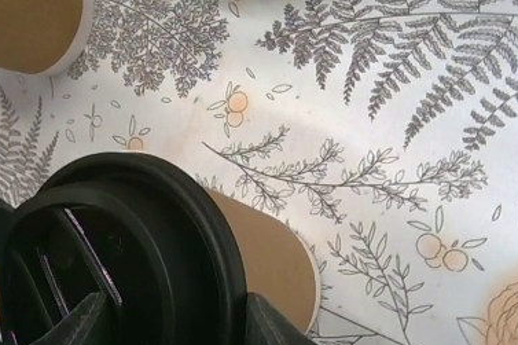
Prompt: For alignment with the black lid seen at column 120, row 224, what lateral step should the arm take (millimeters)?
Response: 15 mm to the left

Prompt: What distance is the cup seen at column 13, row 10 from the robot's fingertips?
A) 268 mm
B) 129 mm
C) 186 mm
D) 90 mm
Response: C

